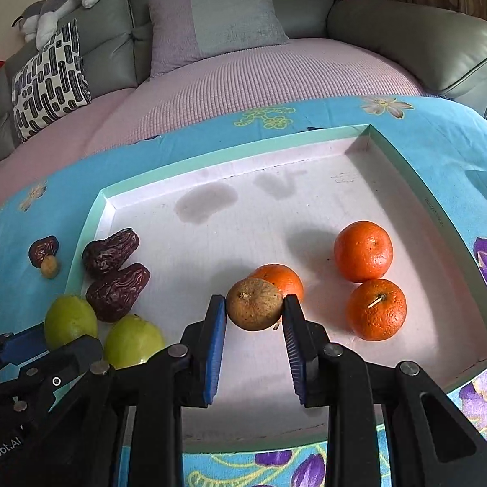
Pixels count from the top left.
To pick up the small brown fruit near (253, 300), how wide is it across?
2.5cm
Please report the distance between the lens and the dark red wrinkled fruit near (111, 297).
a. 25.9cm
b. 15.9cm
b
Guess how far the tray is from the lens.
a. 13.3cm
b. 21.5cm
b
So how far away from us is the small brown fruit near (253, 300) in this picture?
a. 22.8cm
b. 10.8cm
b
